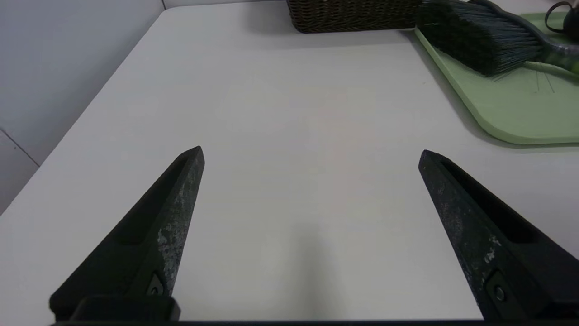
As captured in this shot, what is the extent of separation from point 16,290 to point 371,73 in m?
0.38

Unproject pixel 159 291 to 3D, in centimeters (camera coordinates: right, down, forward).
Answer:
(-3.5, 3.4, 7.8)

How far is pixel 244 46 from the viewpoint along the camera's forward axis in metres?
0.43

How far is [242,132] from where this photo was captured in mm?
294

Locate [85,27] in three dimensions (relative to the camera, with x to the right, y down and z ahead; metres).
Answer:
(-0.270, -0.183, 0.383)

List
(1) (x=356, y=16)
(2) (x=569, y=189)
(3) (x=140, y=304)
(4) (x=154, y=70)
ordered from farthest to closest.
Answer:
1. (1) (x=356, y=16)
2. (4) (x=154, y=70)
3. (2) (x=569, y=189)
4. (3) (x=140, y=304)

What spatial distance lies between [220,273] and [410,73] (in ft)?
1.00

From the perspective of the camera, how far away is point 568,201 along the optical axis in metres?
0.21

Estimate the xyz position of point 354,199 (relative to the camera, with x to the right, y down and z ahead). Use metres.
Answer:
(0.051, 0.027, 0.229)

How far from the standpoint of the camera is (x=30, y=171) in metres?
0.30

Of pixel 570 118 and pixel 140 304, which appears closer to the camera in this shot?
pixel 140 304

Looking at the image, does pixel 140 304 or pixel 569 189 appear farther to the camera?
pixel 569 189

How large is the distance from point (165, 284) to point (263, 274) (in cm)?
11.8

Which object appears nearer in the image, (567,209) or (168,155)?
(567,209)

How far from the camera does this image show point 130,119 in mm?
321

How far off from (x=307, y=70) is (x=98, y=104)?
0.842ft

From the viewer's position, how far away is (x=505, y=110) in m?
0.28

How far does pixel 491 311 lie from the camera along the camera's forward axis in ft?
0.26

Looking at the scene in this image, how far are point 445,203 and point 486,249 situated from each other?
2.4 cm

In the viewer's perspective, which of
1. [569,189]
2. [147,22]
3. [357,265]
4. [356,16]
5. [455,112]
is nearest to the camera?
[357,265]

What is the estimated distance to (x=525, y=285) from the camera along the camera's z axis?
67 millimetres

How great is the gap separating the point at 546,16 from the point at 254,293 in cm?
54.0

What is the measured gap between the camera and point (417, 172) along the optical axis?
0.796 ft
